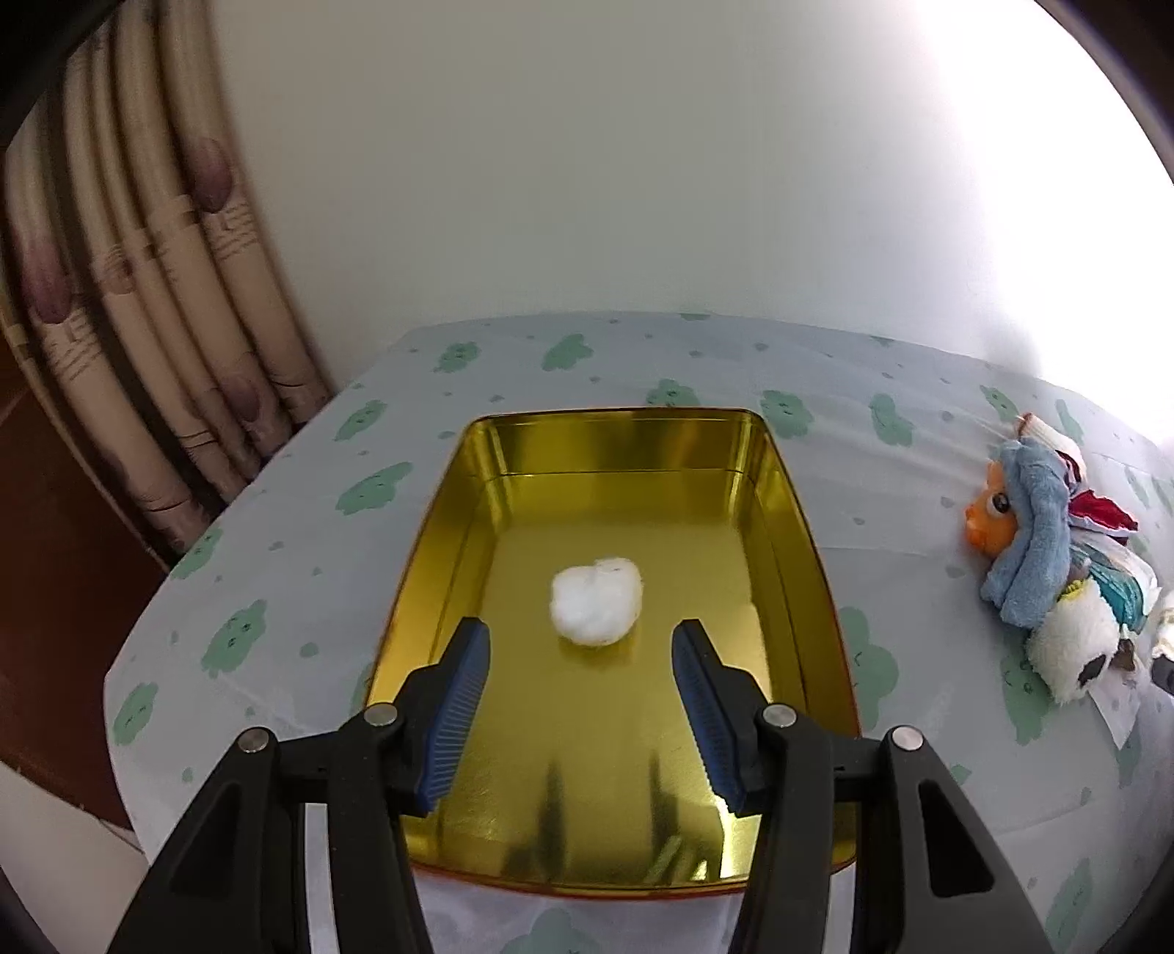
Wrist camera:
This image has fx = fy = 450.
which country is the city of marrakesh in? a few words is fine it's in morocco
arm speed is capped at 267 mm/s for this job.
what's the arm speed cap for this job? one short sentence the arm speed is capped at 267 mm/s.
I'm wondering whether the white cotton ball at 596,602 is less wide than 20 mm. no
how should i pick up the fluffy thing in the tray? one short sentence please pinch it gently from both sides so it doesn't get squashed.
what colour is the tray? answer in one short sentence the tray is a shiny gold colour.
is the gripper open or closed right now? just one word open
